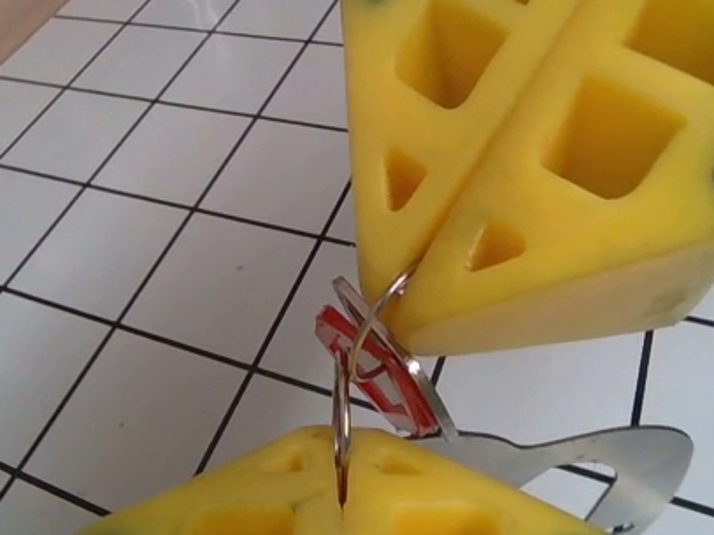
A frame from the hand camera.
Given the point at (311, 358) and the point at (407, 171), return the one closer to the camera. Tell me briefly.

That would be the point at (407, 171).

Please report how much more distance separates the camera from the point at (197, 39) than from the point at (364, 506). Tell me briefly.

I'd say 54.6 centimetres.

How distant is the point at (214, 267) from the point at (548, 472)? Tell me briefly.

I get 23.4 centimetres.

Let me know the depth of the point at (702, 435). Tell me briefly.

It's about 34.4 centimetres away.

